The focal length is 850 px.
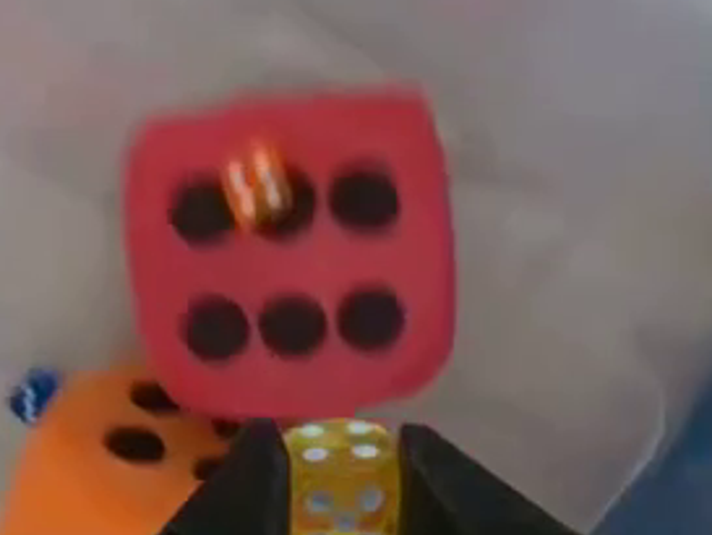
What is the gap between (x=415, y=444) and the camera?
9.9 cm

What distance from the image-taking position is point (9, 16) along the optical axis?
0.27 metres

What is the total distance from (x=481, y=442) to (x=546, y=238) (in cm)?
7.6

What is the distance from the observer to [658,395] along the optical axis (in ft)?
1.01

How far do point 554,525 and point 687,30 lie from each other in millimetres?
248

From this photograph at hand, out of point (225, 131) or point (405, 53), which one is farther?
point (405, 53)

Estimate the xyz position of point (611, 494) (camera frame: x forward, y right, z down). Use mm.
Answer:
(315, 92, 83)

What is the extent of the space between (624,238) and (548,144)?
42 mm

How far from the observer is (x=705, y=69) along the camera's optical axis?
29.0cm

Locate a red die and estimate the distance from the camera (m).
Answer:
[277, 257], 0.184 m

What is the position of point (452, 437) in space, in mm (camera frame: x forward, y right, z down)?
(306, 34, 61)

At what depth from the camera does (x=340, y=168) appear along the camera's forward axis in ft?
0.60

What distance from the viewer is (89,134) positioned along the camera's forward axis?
278 mm

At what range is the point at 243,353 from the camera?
0.611ft

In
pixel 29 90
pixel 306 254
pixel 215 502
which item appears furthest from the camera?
pixel 29 90

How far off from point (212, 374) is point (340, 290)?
0.03 metres

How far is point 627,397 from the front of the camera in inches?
12.15

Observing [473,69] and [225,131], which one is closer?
[225,131]

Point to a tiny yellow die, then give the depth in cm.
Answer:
(342,489), 10.1 cm
